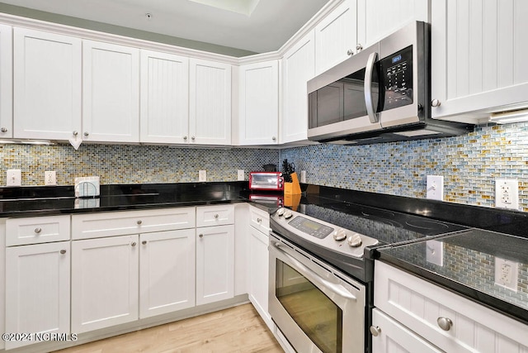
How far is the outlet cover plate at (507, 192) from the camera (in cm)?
109.4
